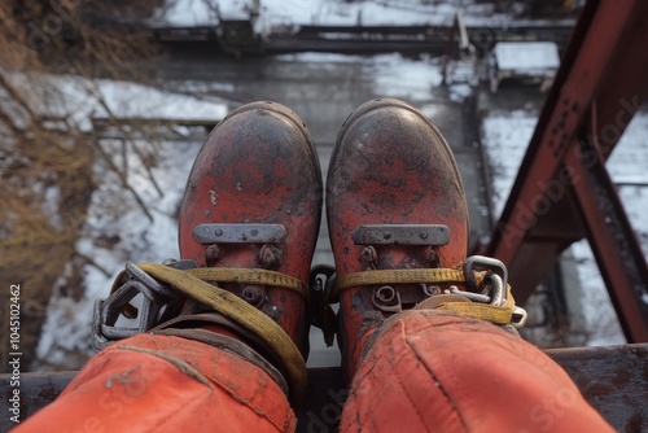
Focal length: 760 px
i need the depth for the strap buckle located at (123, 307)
56.6 centimetres.
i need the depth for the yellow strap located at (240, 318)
51.5 centimetres.
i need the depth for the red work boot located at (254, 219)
63.7 centimetres.
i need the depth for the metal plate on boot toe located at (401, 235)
60.8 centimetres.
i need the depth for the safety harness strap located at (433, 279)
56.8 centimetres.
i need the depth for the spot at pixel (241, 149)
65.7 centimetres.
